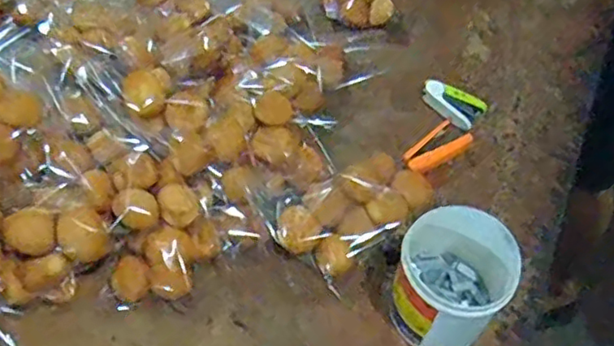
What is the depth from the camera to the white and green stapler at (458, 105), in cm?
84.1
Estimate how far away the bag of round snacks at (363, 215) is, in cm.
72.5
